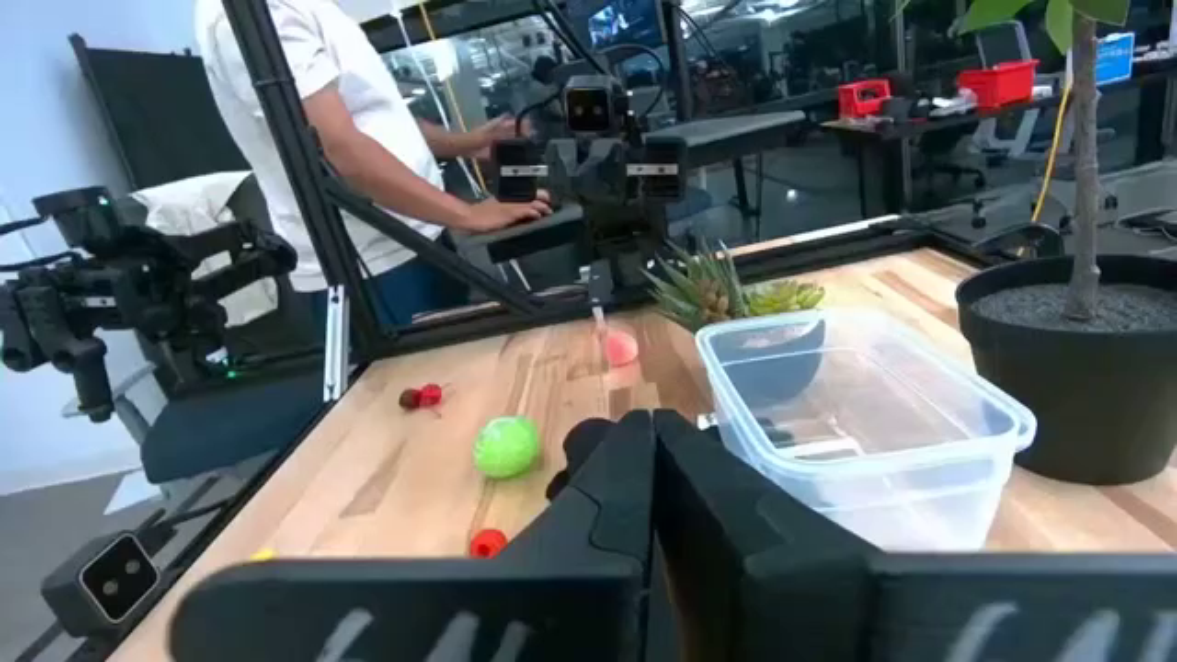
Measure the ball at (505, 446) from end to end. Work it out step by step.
Real size: about 4.8 cm
Opposite edges: (475, 446), (539, 446)
Size in the image = 539 - 475 = 64 px
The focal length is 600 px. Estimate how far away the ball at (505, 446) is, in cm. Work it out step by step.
Depth = focal length * real size / size in the image = 600 * 4.8 / 64 = 45.0 cm
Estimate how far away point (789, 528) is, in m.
0.063
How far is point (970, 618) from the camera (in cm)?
3.6
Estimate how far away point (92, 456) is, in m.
2.829
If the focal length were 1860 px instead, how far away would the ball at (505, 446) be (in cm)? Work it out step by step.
Depth = focal length * real size / size in the image = 1860 * 4.8 / 64 = 139.5 cm
